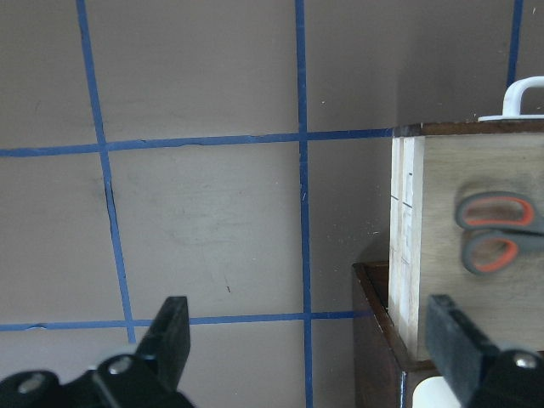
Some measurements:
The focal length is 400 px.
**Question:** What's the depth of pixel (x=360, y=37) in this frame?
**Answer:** around 44.1 cm

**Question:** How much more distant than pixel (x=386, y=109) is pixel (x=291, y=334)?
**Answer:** around 7.1 cm

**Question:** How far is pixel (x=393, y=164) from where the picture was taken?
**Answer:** around 36.7 cm

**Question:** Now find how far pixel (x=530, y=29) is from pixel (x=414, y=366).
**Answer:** around 38.8 cm

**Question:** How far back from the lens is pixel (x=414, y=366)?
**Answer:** around 30.9 cm

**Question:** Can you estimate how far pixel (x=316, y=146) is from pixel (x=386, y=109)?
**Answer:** around 9.1 cm

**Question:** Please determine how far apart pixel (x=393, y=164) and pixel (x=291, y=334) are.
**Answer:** around 28.2 cm

